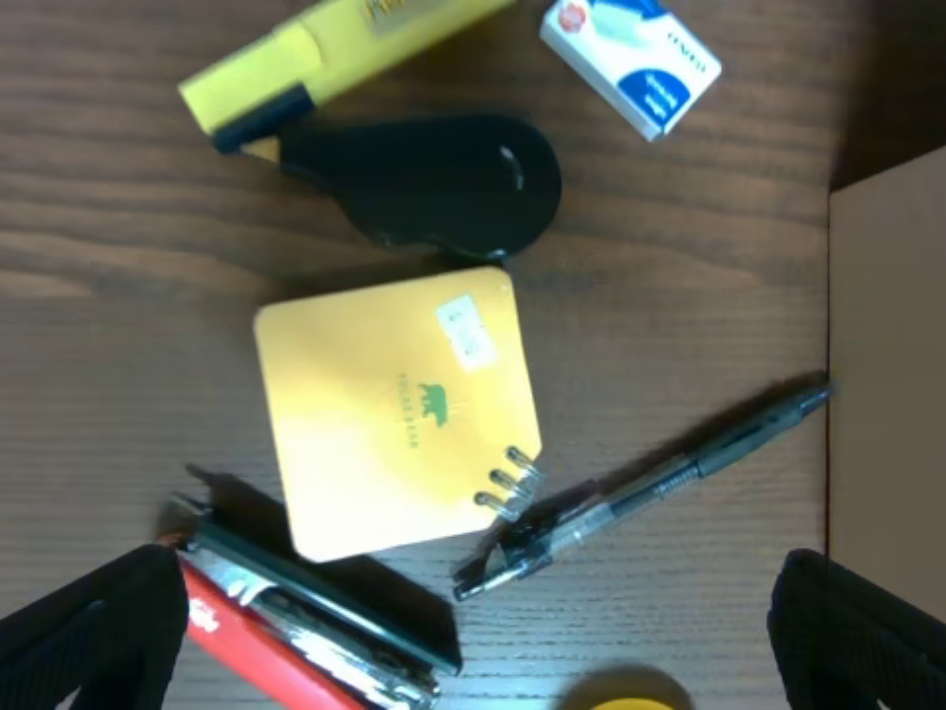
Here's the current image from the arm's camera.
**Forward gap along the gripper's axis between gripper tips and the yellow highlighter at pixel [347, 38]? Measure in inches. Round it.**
6 inches

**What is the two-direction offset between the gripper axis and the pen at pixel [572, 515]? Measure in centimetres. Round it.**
3 centimetres right / 7 centimetres down

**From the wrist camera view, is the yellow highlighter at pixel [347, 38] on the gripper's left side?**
Yes

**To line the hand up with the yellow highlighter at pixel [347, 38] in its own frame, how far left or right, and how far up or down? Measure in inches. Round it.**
2 inches left / 3 inches up

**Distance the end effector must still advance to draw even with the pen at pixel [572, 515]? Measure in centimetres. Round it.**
10 centimetres

